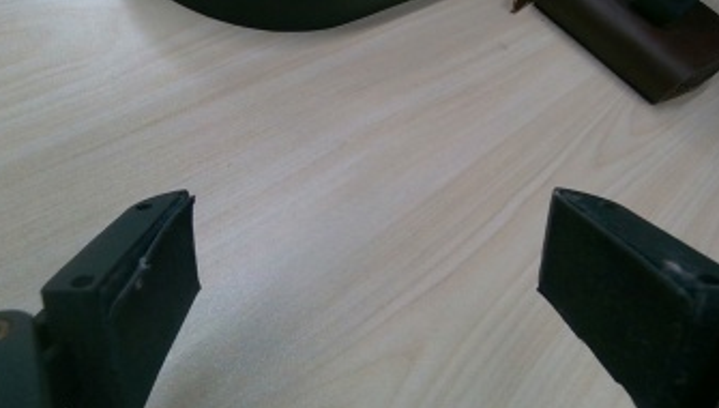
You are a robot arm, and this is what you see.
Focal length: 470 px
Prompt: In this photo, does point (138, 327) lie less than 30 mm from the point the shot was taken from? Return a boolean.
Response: False

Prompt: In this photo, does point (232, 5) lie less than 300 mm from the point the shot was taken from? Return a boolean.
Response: True

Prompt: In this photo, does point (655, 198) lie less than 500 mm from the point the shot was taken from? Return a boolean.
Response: True

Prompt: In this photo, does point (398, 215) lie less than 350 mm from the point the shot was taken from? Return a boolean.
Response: True

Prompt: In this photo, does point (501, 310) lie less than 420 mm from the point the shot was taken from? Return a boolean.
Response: True

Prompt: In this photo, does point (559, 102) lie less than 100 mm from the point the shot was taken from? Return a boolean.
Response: False

